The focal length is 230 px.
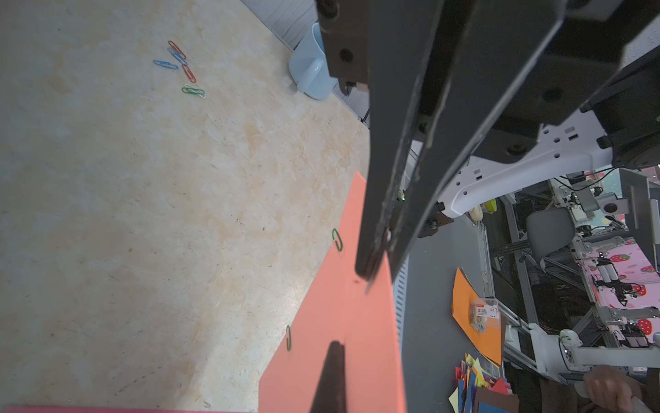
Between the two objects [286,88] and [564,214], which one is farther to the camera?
[564,214]

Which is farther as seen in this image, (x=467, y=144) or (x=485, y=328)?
(x=485, y=328)

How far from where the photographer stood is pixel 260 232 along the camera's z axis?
0.331 m

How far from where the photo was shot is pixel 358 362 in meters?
0.075

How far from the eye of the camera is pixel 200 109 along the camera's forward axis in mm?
330

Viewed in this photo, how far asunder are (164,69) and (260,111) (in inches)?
5.28

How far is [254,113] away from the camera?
0.389 meters

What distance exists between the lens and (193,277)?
264 mm

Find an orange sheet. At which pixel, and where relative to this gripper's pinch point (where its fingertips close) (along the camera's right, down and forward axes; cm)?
(464,304), offset (34.3, 16.6, 53.1)

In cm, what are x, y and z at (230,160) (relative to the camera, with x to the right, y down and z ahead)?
(-15.7, -8.0, 33.6)

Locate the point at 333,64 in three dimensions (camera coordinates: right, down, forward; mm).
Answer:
(-2, -58, 93)

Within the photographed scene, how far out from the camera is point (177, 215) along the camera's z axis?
0.895 ft

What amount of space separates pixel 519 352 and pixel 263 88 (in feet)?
3.213

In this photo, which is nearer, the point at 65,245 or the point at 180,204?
the point at 65,245

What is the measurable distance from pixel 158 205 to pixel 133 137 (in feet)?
0.270

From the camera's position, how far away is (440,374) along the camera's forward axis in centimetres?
48.2

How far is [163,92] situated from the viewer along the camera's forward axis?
0.305 m

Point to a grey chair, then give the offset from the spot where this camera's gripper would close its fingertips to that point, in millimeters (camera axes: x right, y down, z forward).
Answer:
(549, 228), offset (1380, 6, 1408)

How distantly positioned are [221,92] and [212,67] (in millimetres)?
42

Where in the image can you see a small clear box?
[485, 317]
